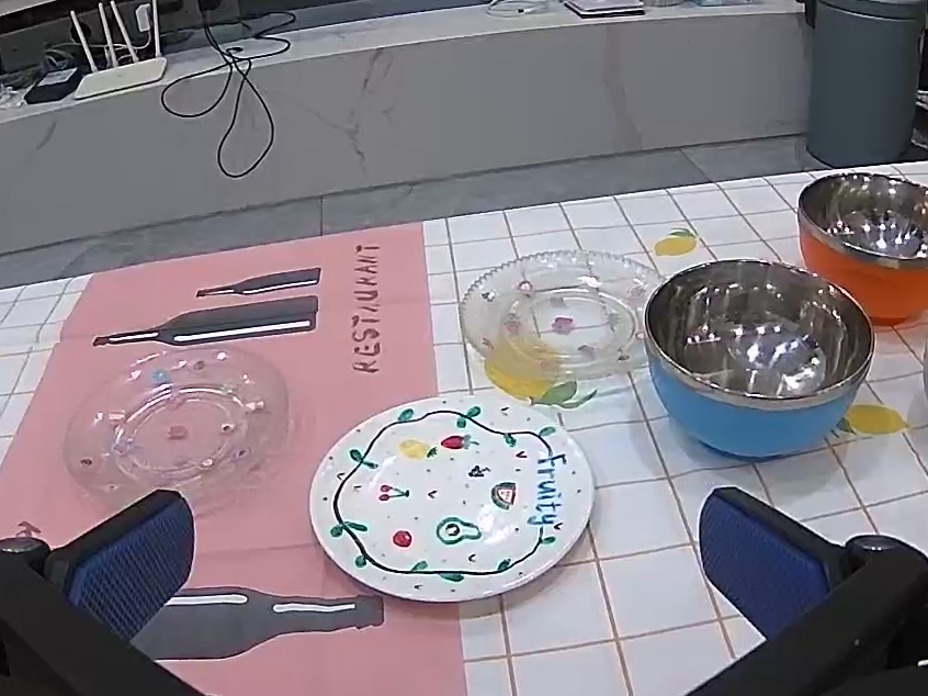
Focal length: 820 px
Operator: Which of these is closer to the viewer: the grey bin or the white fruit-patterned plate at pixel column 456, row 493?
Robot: the white fruit-patterned plate
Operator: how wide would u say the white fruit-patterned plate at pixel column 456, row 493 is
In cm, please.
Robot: 14.8 cm
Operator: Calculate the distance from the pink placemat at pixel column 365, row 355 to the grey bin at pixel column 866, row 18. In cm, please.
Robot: 140.1 cm
